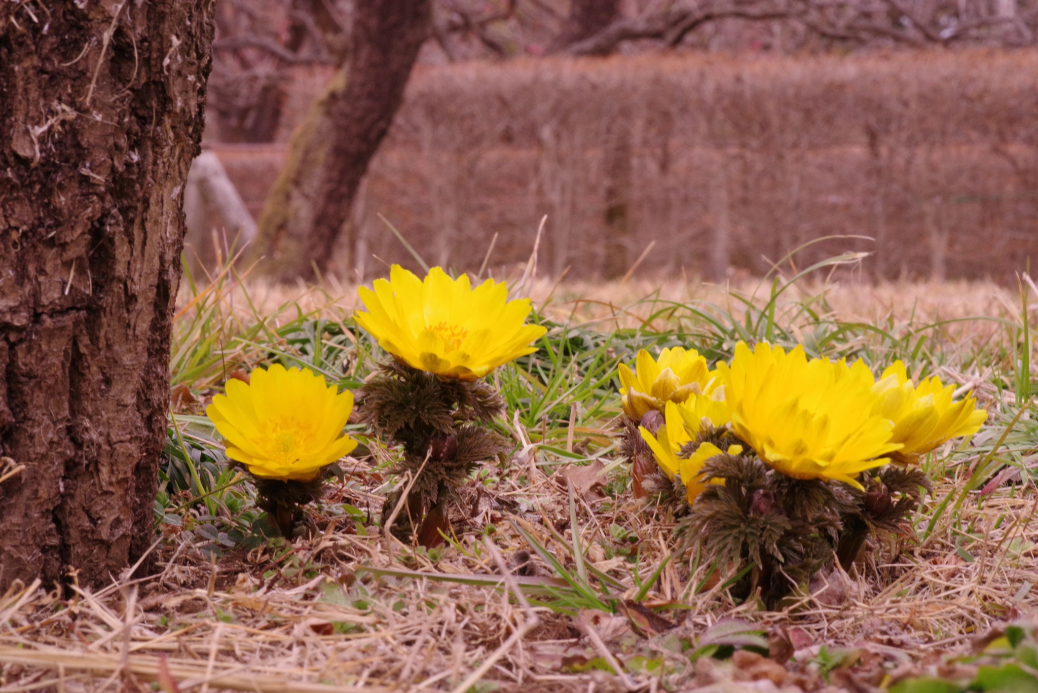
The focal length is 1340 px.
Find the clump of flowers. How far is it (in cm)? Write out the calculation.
Pixel: (798, 458)
Endpoints: (636, 480), (985, 417)
Span in pixels = sqrt((985 - 636)^2 + (480 - 417)^2) = 355 px
Actual span ≈ 8.5 cm
Distance = focal length * actual span / span in pixels = 1340 * 8.5 / 355 = 32.1 cm
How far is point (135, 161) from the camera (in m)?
0.321
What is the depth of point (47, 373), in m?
0.319
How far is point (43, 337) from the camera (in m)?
0.317
